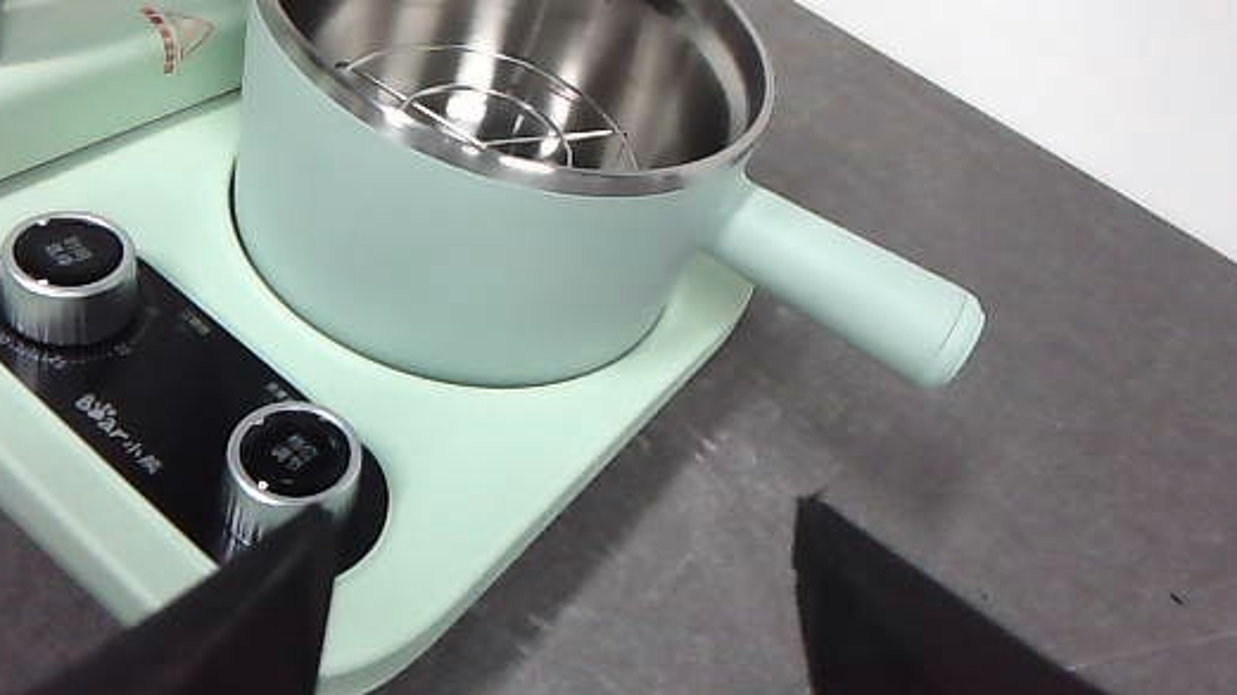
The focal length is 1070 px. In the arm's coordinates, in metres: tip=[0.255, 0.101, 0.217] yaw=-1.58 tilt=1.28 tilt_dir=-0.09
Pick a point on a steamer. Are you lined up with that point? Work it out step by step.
Steamer: at (499, 169)
Going straight down, the gripper lands: below the picture
Gap right in the picture ~ -0.005 m
Gap up in the picture ~ 0.145 m
Picture right, in the arm's axes = (cos(yaw), sin(yaw)) = (cos(-1.58), sin(-1.58)) = (-0.009, -1.000)
Picture up, in the arm's axes = (-sin(yaw), cos(yaw)) = (1.000, -0.009)
Move = gap right * picture right + gap up * picture up = -0.005 * (-0.009, -1.000) + 0.145 * (1.000, -0.009) = (0.145, 0.004) m
Target = tip + move = (0.255, 0.101) + (0.145, 0.004) = (0.400, 0.105) m
Distance to move = sqrt(0.145**2 + 0.004**2) = 0.145 m
Lined up (within 0.02 m)? 0.145 >= 0.02, so no
